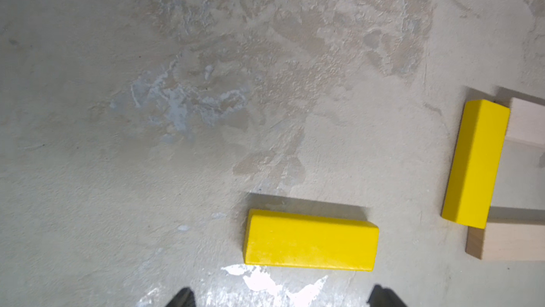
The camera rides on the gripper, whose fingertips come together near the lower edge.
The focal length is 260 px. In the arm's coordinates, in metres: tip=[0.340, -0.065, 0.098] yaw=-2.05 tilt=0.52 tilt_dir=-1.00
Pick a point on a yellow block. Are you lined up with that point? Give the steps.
Yellow block: at (297, 241)
Where the gripper would land: (262, 239)
Gap right in the image ~ 0.023 m
Gap up in the image ~ -0.003 m
Image right, in the arm's axes = (cos(yaw), sin(yaw)) = (cos(-2.05), sin(-2.05)) = (-0.461, -0.887)
Image up, in the arm's axes = (-sin(yaw), cos(yaw)) = (0.887, -0.461)
Move = gap right * image right + gap up * image up = 0.023 * (-0.461, -0.887) + (-0.003) * (0.887, -0.461) = (-0.013, -0.019) m
New position = tip + move = (0.340, -0.065) + (-0.013, -0.019) = (0.327, -0.084) m
Length of the move = sqrt((-0.013)**2 + (-0.019)**2) = 0.023 m
Lined up (within 0.02 m)? 0.023 >= 0.02, so no
